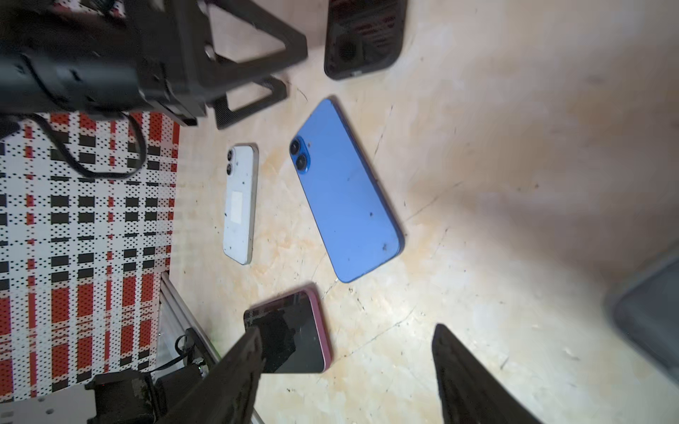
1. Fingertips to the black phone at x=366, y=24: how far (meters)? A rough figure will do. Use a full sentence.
From the end effector fingertips to the black phone at x=366, y=24 it is 0.21 m.
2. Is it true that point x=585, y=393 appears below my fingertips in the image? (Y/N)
Y.
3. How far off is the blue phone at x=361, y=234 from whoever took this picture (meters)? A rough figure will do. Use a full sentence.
The camera sees the blue phone at x=361, y=234 at a depth of 0.19 m.
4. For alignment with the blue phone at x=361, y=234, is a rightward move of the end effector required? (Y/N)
Y
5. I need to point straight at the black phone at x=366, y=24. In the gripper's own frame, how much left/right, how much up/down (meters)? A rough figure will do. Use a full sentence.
To center the black phone at x=366, y=24 on the tool axis, the gripper moves 0.02 m to the right and 0.12 m up.
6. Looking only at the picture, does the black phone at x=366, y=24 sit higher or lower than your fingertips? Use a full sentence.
In the picture, the black phone at x=366, y=24 appears higher than the fingertips.
